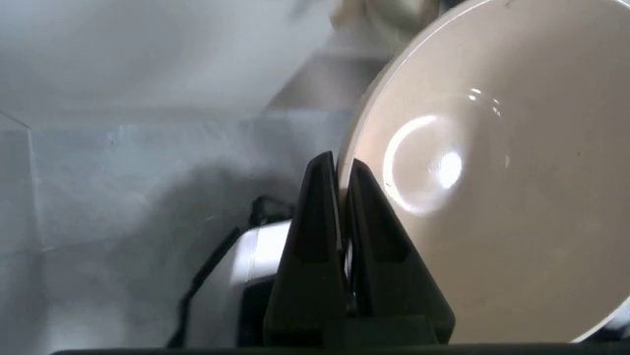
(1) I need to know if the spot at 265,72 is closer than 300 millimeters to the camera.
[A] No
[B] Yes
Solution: [A]
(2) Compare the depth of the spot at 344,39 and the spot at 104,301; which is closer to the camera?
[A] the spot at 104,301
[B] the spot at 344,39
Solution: [B]
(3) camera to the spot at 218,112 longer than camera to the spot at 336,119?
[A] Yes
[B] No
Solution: [B]
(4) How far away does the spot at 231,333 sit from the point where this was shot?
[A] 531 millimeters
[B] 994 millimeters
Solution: [A]
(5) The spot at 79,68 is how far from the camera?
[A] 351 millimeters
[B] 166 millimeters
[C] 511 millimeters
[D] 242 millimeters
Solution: [A]
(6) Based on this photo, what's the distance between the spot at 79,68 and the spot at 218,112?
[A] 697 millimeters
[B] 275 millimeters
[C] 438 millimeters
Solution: [B]
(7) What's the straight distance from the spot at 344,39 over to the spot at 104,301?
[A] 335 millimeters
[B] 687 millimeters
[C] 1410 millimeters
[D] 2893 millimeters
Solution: [B]
